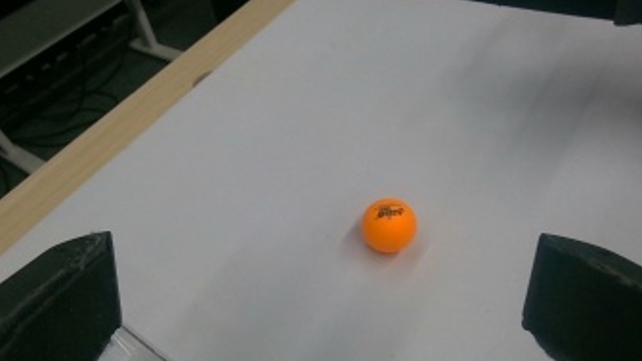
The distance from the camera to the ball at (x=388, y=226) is 29.3 cm.
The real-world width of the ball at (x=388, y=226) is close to 4.1 cm.
